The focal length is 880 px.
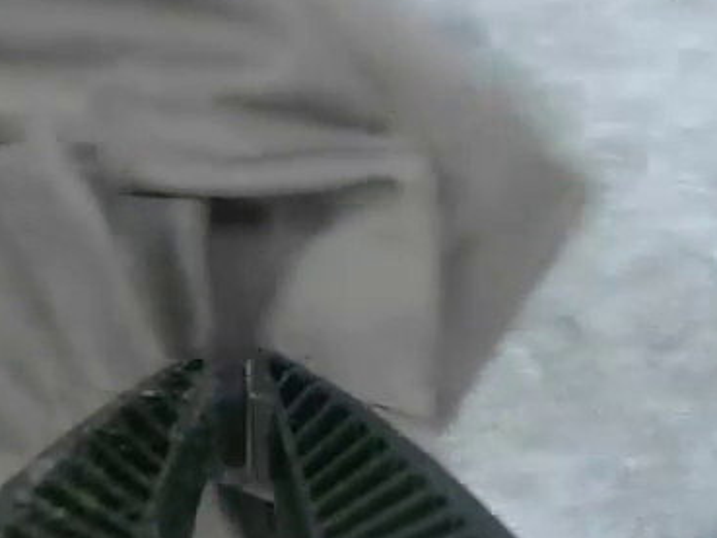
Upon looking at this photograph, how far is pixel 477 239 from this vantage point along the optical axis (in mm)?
166

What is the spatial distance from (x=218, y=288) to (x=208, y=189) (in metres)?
0.018

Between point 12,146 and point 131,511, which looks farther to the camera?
point 12,146

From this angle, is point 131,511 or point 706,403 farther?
point 706,403

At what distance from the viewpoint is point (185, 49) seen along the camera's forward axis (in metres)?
0.147

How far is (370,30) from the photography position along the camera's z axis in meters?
0.153

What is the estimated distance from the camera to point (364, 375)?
0.164 metres

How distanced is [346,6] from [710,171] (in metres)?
0.076

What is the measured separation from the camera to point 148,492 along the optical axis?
99 millimetres

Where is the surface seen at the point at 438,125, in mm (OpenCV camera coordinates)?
(14, -26, 159)

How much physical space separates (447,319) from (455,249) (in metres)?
0.014

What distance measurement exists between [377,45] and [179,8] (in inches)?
1.36

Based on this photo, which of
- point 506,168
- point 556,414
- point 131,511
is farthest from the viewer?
point 556,414

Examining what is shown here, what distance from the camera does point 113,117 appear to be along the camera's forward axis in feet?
0.486

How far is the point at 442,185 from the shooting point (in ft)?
0.531

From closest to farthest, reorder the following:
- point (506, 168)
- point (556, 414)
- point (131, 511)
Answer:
point (131, 511) → point (506, 168) → point (556, 414)

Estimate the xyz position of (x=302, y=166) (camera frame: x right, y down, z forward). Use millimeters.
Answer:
(-10, -18, 154)

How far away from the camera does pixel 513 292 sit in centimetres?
17.3

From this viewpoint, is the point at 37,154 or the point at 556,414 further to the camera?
the point at 556,414

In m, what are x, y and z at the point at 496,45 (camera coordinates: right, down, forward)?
(0.025, -0.040, 0.159)

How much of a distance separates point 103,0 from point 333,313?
0.067 m

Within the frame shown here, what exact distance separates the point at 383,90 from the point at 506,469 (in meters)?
0.087

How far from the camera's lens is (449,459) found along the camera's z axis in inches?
7.46
